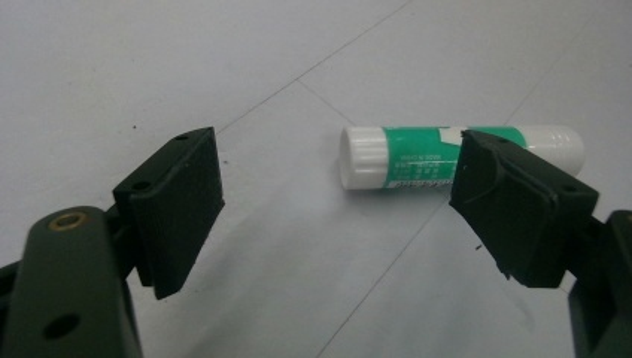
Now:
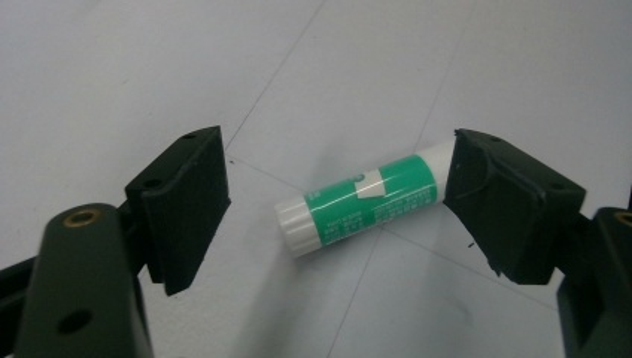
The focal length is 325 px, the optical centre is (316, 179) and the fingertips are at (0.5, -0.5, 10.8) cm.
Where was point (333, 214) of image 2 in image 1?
[411, 147]
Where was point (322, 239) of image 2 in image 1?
[390, 172]
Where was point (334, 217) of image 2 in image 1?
[411, 151]
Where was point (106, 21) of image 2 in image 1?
out of view
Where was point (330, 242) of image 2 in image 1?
[394, 182]
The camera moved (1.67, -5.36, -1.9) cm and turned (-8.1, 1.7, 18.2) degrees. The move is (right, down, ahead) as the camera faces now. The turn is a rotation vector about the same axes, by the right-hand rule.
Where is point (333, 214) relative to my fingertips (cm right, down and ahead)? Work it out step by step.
Same point in image 1: (411, 147)
Lens distortion: small
With the camera's turn undone = (411, 147) rotated by (8.1, -1.7, -18.2) degrees = (381, 73)
Parallax in y = 73 - 214 = -141 px
Pixels from centre = 73 - 179 = -106 px
Depth = (focal length · move down - pixels from centre · move ahead) / parallax = (325 · (-5.36) - (-106) · (-1.9)) / (-141) = (-1742 - 201.4) / (-141) = -1943.4 / (-141) = 13.8 cm
Right of the camera = (x - centre x) · depth / focal length = (333 - 316) · 13.8 / 325 = 0.7 cm
Down from the camera = (y - centre y) · depth / focal length = (214 - 179) · 13.8 / 325 = 1.5 cm
Offset = (right, down, depth) - fingertips = (0.7, 1.5, 13.8) - (0.5, -0.5, 10.8) = (0.2, 2.0, 3.0) cm
Between the fingers? no
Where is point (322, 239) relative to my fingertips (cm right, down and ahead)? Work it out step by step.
Same point in image 1: (390, 172)
Lens distortion: small
With the camera's turn undone = (390, 172) rotated by (8.1, -1.7, -18.2) degrees = (368, 105)
Parallax in y = 105 - 239 = -134 px
Pixels from centre = 105 - 179 = -74 px
Depth = (focal length · move down - pixels from centre · move ahead) / parallax = (325 · (-5.36) - (-74) · (-1.9)) / (-134) = (-1742 - 140.6) / (-134) = -1882.6 / (-134) = 14.0 cm
Right of the camera = (x - centre x) · depth / focal length = (322 - 316) · 14.0 / 325 = 0.3 cm
Down from the camera = (y - centre y) · depth / focal length = (239 - 179) · 14.0 / 325 = 2.6 cm
Offset = (right, down, depth) - fingertips = (0.3, 2.6, 14.0) - (0.5, -0.5, 10.8) = (-0.2, 3.1, 3.2) cm
Between the fingers? no
